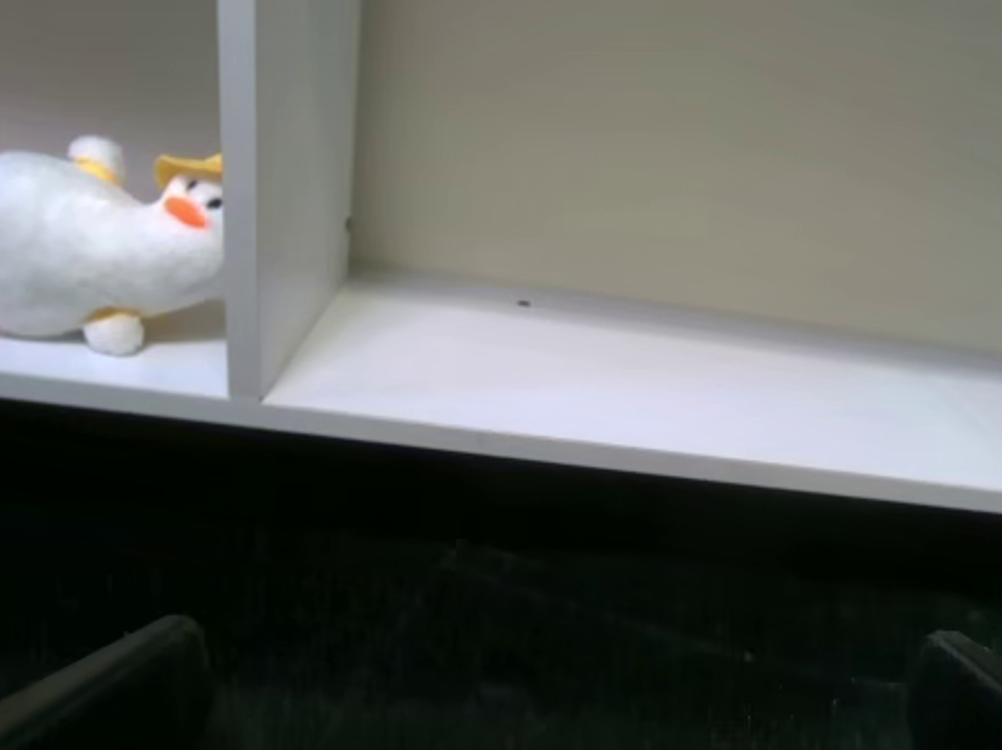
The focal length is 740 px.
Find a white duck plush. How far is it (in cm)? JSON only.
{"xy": [77, 259], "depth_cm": 29.3}
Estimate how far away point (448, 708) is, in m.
0.301
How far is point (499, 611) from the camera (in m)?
0.354
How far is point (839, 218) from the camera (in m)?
0.483
